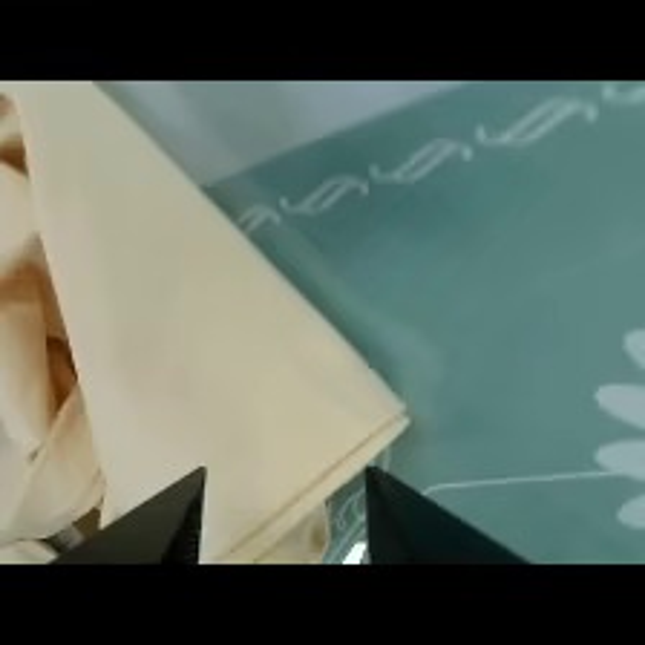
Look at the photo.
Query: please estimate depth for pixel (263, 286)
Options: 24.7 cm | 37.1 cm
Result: 24.7 cm
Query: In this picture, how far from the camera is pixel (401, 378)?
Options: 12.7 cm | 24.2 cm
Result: 24.2 cm
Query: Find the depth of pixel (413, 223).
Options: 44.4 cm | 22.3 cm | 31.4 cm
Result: 22.3 cm
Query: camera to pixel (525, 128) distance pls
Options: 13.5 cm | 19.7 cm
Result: 19.7 cm
